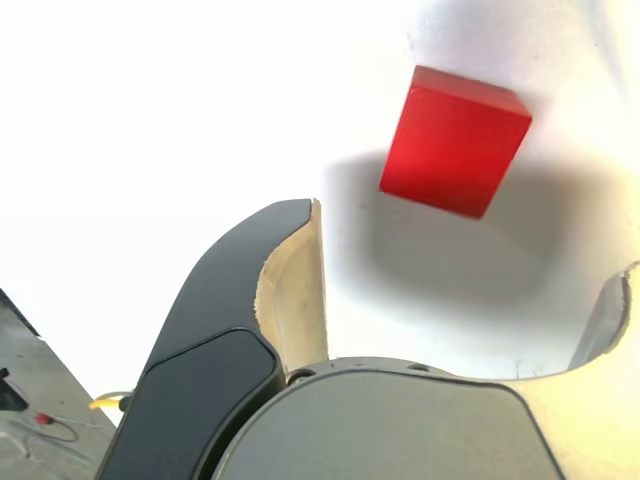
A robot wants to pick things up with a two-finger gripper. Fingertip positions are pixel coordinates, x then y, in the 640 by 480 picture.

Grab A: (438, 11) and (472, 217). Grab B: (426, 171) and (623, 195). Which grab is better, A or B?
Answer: A

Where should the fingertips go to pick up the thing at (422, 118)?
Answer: [[371, 110], [523, 151]]

